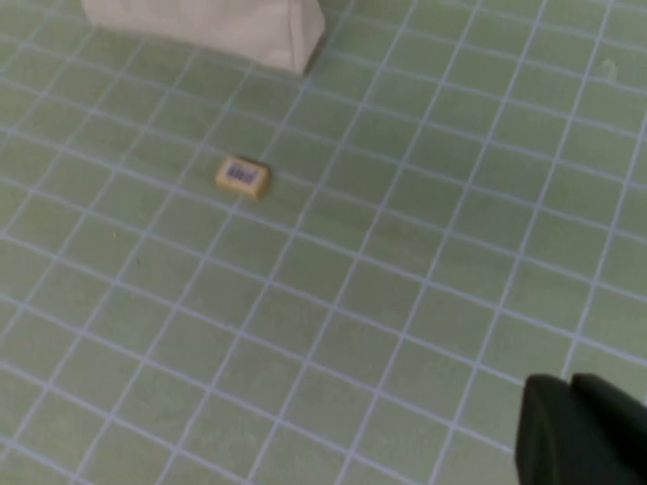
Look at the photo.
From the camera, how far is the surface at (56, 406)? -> 38.7 cm
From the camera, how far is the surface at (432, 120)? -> 46.0 cm
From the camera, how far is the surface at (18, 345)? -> 40.5 cm
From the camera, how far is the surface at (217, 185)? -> 44.6 cm
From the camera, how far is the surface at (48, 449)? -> 37.7 cm
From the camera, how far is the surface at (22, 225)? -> 44.1 cm
